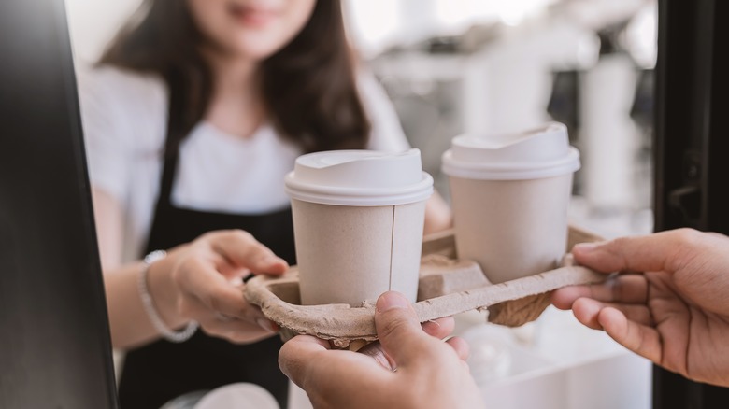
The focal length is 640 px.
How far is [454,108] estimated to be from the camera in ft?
10.6

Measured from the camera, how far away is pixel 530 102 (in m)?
3.53

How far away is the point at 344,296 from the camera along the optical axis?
525 millimetres

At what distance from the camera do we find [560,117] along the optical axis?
112 inches

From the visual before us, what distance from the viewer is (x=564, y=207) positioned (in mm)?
607

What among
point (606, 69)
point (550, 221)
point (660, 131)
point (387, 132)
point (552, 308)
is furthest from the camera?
point (606, 69)

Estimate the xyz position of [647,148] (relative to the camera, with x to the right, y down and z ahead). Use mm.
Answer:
(1158, -228, 2633)

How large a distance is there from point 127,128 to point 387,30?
282 centimetres

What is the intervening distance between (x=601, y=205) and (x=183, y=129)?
2184 millimetres

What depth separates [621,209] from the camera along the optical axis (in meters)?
2.84

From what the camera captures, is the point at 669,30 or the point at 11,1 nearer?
the point at 11,1

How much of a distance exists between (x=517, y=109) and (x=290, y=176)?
124 inches

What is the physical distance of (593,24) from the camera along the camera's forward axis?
2506mm

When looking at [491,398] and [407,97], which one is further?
[407,97]

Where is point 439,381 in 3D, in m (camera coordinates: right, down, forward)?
(0.05, 0.11, 0.41)

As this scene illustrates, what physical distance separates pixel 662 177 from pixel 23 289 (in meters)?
0.63

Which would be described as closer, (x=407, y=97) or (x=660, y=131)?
(x=660, y=131)

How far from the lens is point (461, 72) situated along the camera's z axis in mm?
3207

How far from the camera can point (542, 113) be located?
348 cm

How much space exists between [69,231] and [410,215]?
0.82ft

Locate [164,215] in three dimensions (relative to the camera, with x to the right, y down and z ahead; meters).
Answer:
(-0.36, 0.02, 1.16)

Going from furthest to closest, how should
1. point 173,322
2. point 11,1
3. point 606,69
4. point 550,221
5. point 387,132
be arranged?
1. point 606,69
2. point 387,132
3. point 173,322
4. point 550,221
5. point 11,1

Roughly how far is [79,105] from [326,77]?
2.53ft
